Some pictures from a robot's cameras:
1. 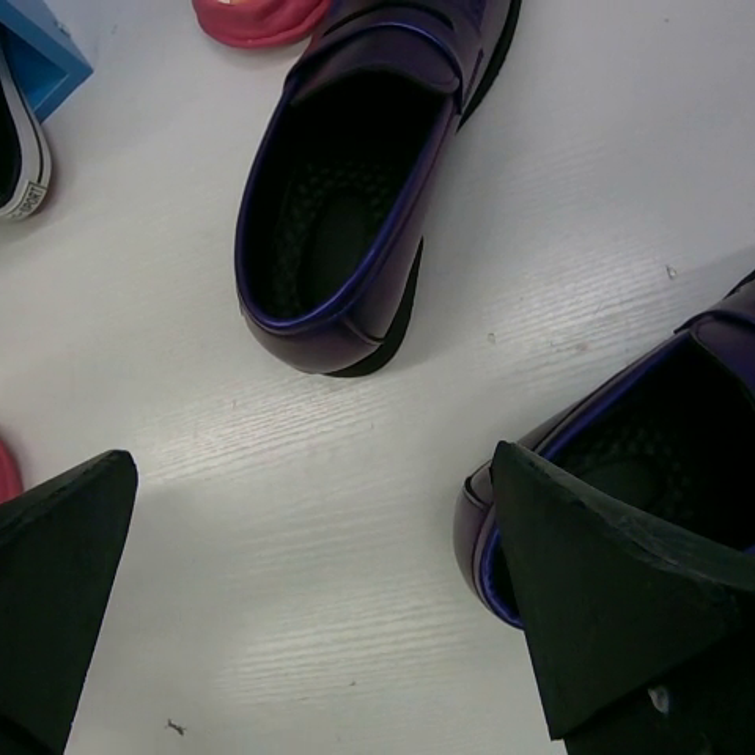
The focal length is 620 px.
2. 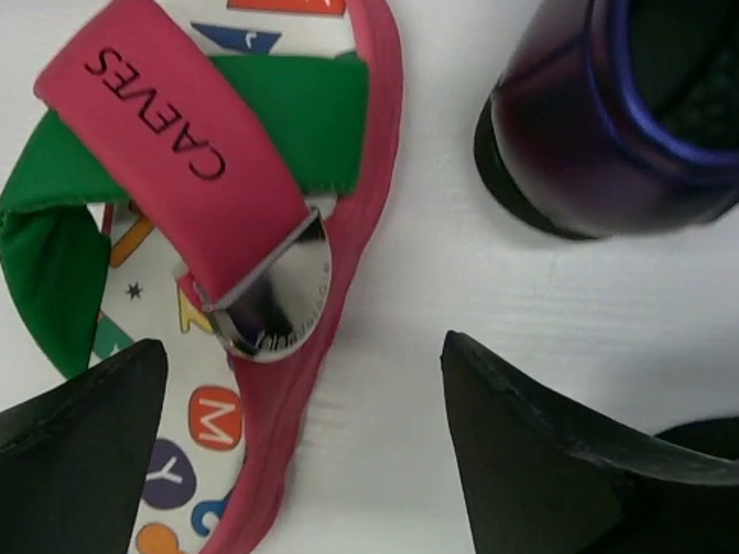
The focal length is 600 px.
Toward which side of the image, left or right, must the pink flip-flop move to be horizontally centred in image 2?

Right.

